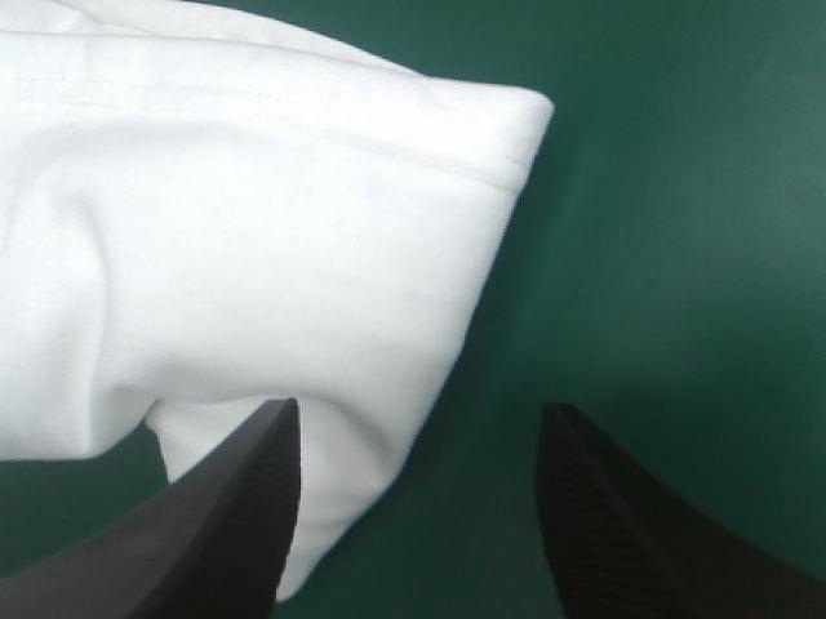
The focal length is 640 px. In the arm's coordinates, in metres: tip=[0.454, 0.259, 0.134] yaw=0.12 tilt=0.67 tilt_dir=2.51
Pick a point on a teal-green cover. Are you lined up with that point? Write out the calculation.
Teal-green cover: at (670, 259)
Where the gripper would land if lowered straight down: (503, 420)
Error right in the picture ≈ 0.039 m
Error up in the picture ≈ 0.040 m
Picture right, in the arm's axes = (cos(yaw), sin(yaw)) = (cos(0.12), sin(0.12)) = (0.993, 0.120)
Picture up, in the arm's axes = (-sin(yaw), cos(yaw)) = (-0.120, 0.993)
Move = error right × picture right + error up × picture up = 0.039 × (0.993, 0.120) + 0.040 × (-0.120, 0.993) = (0.034, 0.044) m
Goal = tip + move = (0.454, 0.259) + (0.034, 0.044) = (0.488, 0.303) m
Length of the move = √(0.034² + 0.044²) = 0.056 m
Lined up (within 0.02 m)? 0.056 ≥ 0.02, so no
